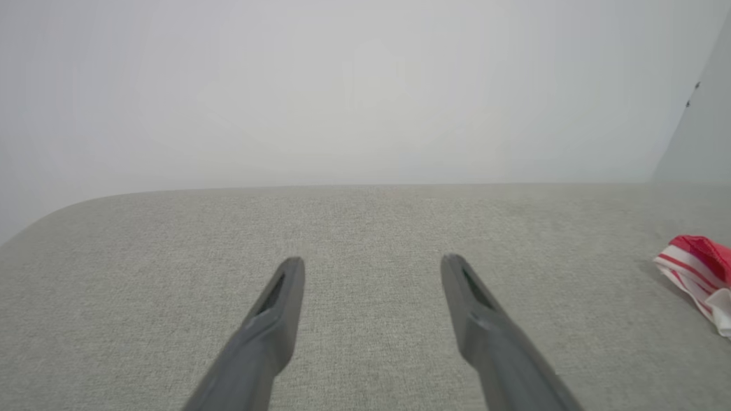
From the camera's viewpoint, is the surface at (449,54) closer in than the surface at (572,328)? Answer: No.
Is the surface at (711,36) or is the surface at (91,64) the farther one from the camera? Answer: surface at (711,36)
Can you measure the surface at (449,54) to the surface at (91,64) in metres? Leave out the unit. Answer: 0.521
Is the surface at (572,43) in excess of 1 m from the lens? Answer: No.
